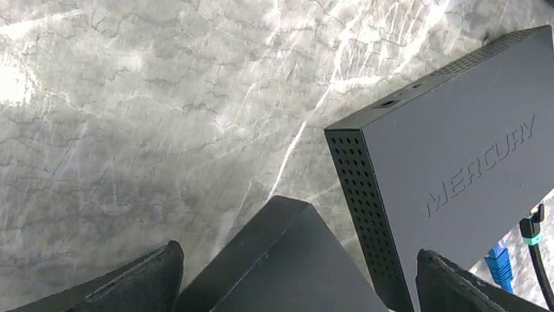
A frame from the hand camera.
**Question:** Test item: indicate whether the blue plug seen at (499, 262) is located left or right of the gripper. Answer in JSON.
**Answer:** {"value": "right"}

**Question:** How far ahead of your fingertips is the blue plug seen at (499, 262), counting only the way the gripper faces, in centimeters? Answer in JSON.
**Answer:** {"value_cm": 5.6}

